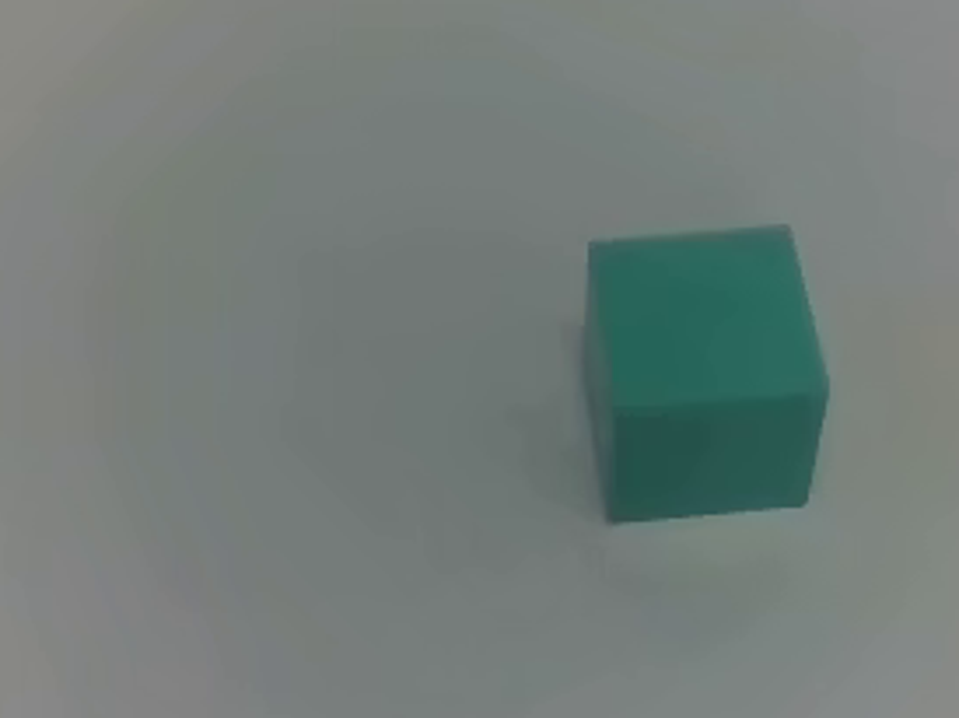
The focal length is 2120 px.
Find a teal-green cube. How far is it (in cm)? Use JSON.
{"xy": [705, 373], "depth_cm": 39.5}
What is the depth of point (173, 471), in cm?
43.2
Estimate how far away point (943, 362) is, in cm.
44.7
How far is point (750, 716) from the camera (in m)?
0.400
